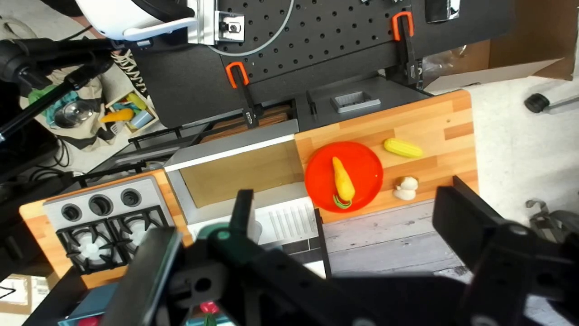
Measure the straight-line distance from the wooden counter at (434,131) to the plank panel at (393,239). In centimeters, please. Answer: I get 26.3 cm.
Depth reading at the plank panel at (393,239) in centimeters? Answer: It's roughly 73.3 cm from the lens.
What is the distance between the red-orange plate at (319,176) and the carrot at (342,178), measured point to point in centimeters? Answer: Straight line: 6.2 cm.
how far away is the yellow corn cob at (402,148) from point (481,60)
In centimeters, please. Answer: It comes to 62.5 cm.
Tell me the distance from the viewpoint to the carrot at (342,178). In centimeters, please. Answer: Looks like 75.2 cm.
